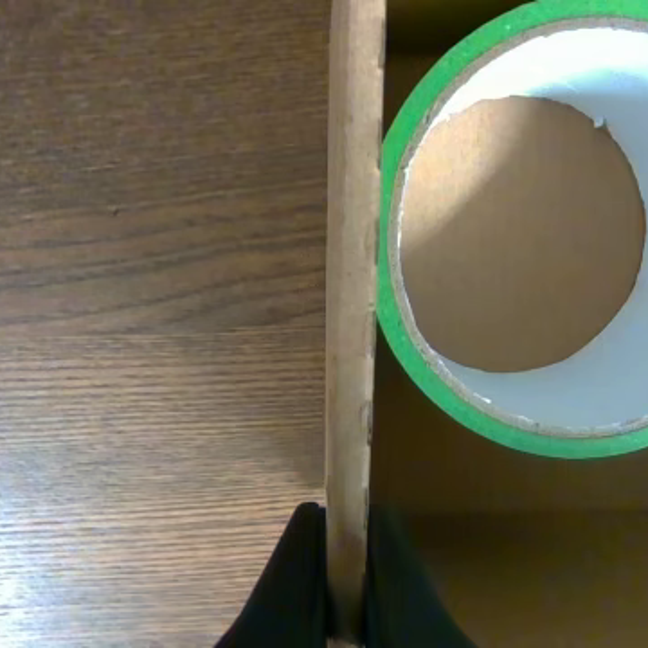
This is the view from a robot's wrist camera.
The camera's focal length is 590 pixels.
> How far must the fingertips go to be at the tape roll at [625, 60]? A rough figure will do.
Distance is 0.11 m.
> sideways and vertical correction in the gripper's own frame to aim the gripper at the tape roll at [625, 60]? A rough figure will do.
Shift 0.06 m to the right and 0.07 m up.
